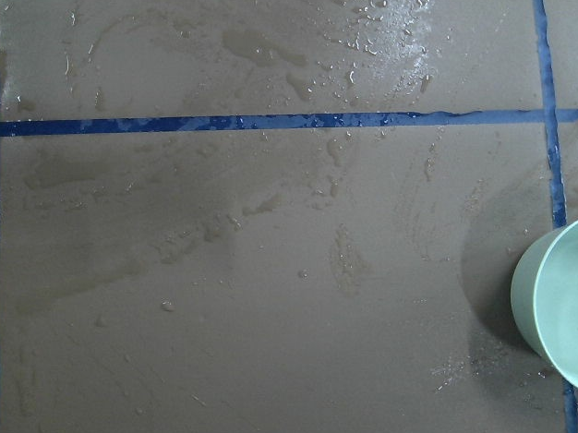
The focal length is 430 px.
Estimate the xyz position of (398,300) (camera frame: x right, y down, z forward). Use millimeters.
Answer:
(77, 59, 303)

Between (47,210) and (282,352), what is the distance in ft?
0.612

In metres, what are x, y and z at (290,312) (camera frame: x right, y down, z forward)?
(0.001, 0.066, 0.297)

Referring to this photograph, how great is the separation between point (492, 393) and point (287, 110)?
0.812 feet

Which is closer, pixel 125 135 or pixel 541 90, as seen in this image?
pixel 125 135

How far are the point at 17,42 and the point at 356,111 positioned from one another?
0.792 feet

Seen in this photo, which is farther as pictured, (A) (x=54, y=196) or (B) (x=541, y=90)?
(B) (x=541, y=90)

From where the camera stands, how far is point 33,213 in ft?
0.948

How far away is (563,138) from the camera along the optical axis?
318 millimetres

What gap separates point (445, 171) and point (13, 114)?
30.4 centimetres

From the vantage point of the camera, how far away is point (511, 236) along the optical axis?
311mm

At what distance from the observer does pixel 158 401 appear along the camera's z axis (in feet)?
0.942

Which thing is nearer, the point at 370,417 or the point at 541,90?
the point at 370,417

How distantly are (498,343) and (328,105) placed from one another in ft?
0.684

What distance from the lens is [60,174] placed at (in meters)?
0.292

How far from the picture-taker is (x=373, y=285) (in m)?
0.302

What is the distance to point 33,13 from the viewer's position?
0.975ft

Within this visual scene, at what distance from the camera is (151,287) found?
0.956 feet

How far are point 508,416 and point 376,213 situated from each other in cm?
17.1

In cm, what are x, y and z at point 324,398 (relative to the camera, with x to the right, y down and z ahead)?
(2.4, 12.5, 29.5)

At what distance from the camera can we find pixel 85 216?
291 millimetres
